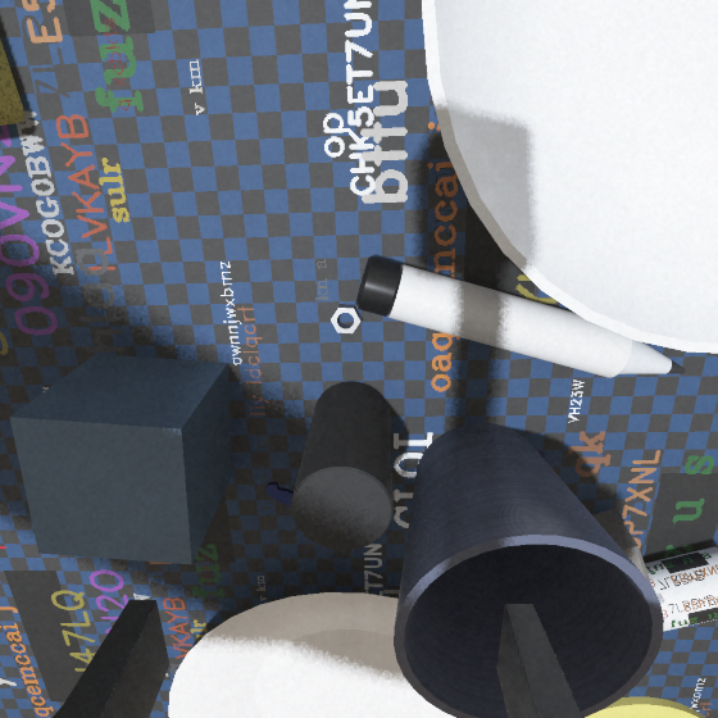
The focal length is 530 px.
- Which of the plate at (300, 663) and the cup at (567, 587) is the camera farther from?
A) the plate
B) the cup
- A)
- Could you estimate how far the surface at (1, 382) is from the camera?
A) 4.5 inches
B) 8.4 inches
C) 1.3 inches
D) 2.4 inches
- B)
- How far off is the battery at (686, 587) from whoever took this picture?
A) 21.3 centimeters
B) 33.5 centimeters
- A)
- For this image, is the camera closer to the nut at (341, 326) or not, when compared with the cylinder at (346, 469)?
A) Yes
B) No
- B)
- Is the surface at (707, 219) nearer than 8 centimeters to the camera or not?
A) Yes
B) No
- B)
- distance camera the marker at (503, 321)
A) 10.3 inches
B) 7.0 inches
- B)
